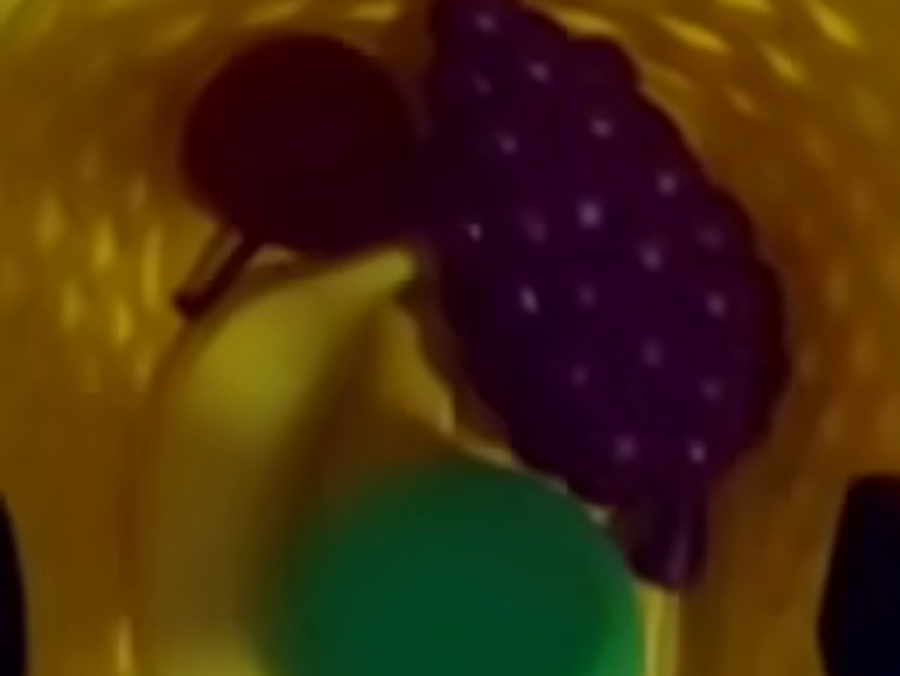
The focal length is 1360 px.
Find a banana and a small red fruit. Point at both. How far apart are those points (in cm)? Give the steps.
Banana: at (239, 411), depth ≈ 31.1 cm
Small red fruit: at (295, 134), depth ≈ 30.7 cm
Difference in the image plane ≈ 6.5 cm
Depth difference = 31.1 − 30.7 = 0.4 cm
Straight-line distance = √(difference in the image plane² + depth difference²) = √(6.5² + 0.4²) = 6.5 cm
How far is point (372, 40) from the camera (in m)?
0.309
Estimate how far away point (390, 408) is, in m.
0.309
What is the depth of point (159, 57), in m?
0.297
